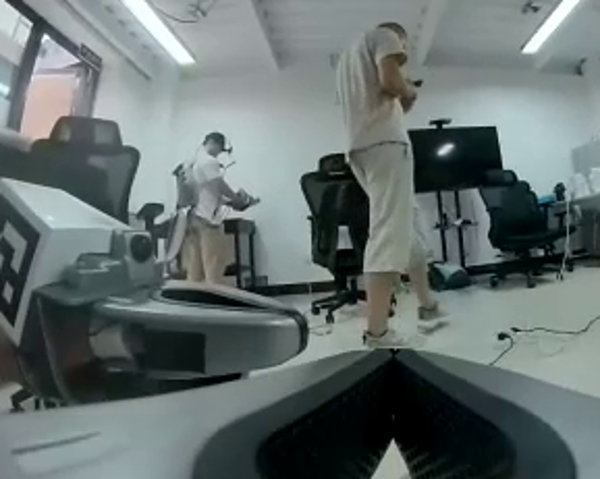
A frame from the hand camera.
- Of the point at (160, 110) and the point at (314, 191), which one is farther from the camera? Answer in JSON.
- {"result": "point at (160, 110)"}
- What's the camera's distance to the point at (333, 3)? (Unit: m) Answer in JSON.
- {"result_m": 2.72}
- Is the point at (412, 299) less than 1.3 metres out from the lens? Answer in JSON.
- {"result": false}
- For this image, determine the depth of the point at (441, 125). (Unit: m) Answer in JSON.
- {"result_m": 3.08}
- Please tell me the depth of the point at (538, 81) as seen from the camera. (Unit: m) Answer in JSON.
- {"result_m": 3.07}
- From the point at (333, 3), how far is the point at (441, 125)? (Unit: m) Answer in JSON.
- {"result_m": 1.77}
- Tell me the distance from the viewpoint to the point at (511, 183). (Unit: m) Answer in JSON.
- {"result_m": 2.61}
